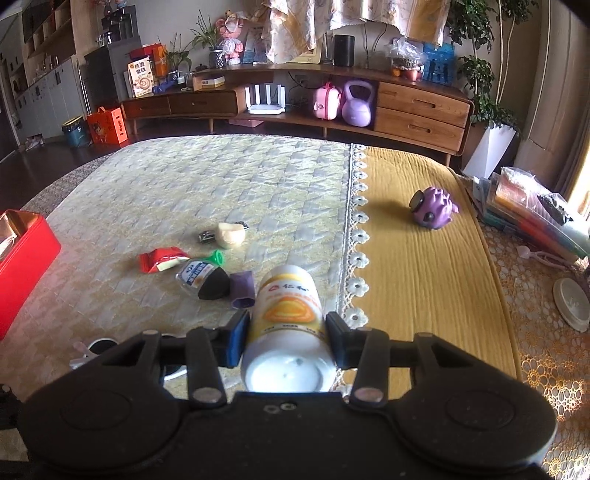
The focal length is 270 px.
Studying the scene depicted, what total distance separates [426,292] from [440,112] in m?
1.34

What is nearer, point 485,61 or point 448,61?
point 485,61

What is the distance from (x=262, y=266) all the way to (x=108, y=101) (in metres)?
2.57

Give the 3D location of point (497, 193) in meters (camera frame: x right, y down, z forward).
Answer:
(0.303, -0.085, 0.310)

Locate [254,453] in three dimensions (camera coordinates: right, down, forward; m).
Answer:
(-0.007, 0.037, 0.040)

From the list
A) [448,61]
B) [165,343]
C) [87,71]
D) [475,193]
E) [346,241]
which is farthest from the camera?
[87,71]

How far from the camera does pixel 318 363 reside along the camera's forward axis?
9.6 centimetres

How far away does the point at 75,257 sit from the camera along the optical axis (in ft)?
0.94

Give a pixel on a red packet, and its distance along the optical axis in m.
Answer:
[160, 258], 0.252 m

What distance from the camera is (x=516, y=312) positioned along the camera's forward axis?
218 millimetres

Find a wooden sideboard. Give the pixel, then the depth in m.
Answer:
[416,110], 1.184 m

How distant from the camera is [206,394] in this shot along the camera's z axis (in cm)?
5.6

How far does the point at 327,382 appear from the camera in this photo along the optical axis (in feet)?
0.31

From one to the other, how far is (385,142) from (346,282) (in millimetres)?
1462

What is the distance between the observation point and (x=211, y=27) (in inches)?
56.63

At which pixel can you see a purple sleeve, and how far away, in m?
[243, 288], 0.233 m

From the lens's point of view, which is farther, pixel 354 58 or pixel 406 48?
pixel 354 58

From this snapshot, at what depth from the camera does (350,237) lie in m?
0.30

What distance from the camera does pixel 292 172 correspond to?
400 millimetres

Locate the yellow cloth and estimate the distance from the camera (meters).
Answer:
(423, 277), 0.258 meters

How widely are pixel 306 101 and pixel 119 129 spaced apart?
1557mm

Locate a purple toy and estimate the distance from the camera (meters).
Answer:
[433, 210], 0.281 meters

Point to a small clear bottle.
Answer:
(201, 275)
